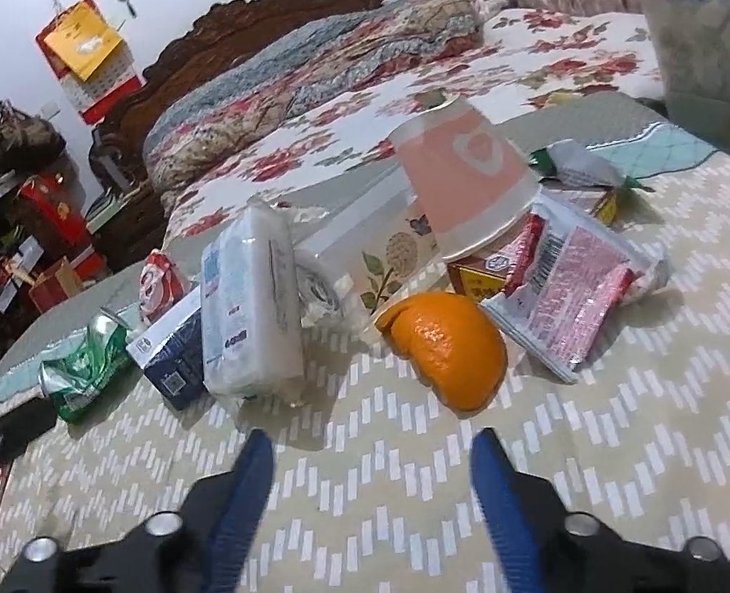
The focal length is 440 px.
the peel distance from viewpoint: 20.2 cm
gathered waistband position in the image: gathered waistband not visible
